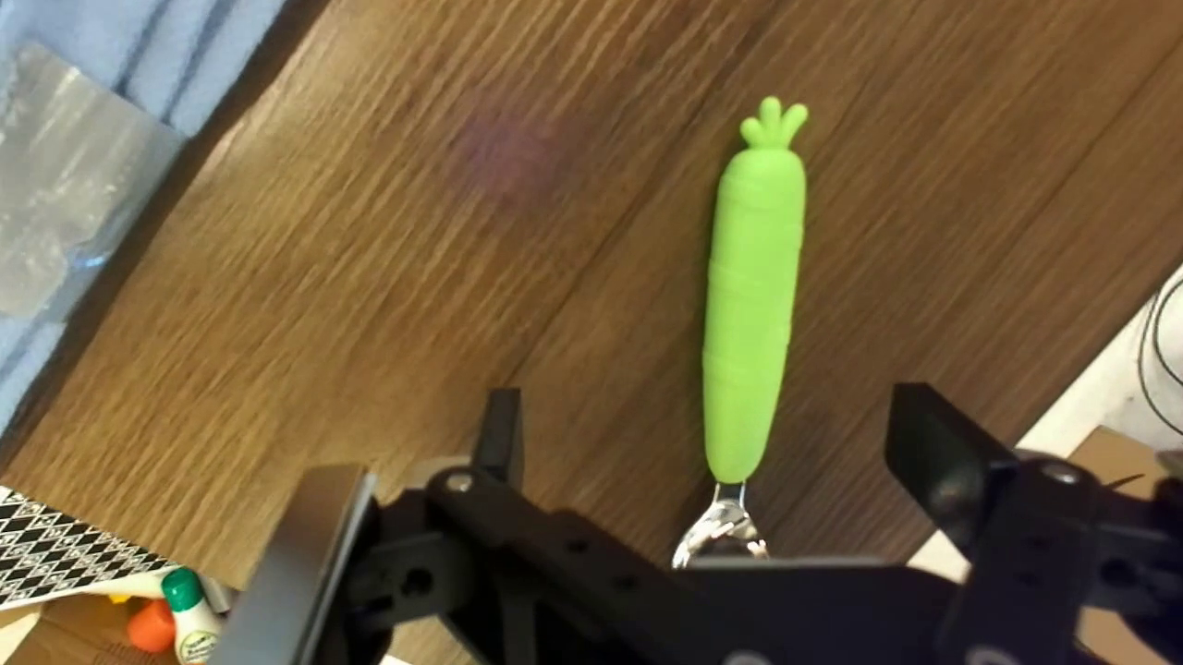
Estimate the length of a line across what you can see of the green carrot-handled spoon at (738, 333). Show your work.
Physical span ≈ 2.2 cm
Endpoints: (705, 330), (789, 340)
Apparent span = √((789 − 705)² + (340 − 330)²) = 85 px
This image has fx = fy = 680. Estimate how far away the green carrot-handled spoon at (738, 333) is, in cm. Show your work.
Distance from the camera = focal length × physical span ÷ apparent span = 680 × 2.2 ÷ 85 = 17.6 cm
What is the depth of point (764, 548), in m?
0.20
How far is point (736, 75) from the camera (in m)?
0.16
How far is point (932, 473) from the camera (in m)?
0.14
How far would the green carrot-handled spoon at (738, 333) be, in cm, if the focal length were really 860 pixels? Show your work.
Distance from the camera = focal length × physical span ÷ apparent span = 860 × 2.2 ÷ 85 = 22.3 cm
